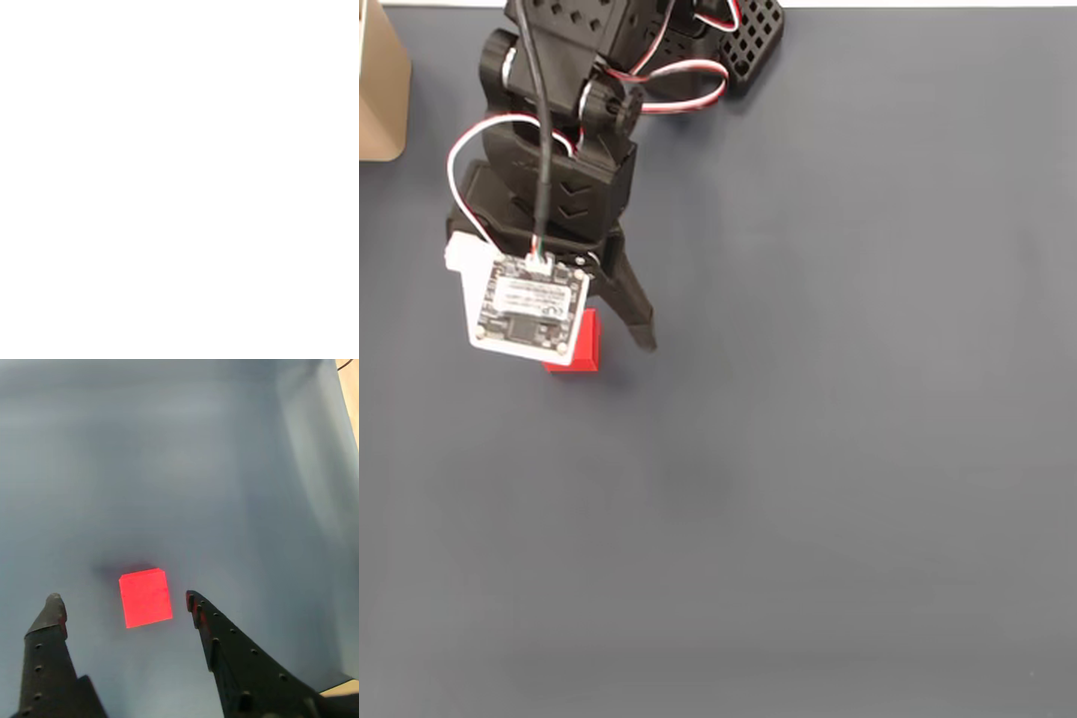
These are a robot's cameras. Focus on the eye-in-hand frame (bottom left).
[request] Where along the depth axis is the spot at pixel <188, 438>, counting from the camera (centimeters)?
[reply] Looks like 19.4 centimeters.
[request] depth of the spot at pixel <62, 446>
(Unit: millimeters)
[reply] It's 156 millimeters away.
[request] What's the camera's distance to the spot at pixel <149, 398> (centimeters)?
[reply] Estimated at 17.9 centimeters.
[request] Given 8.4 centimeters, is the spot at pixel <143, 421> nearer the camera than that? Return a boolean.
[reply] false
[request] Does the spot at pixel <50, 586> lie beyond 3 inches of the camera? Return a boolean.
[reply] true
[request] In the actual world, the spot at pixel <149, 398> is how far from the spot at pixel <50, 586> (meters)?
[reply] About 0.202 meters, straight-line.
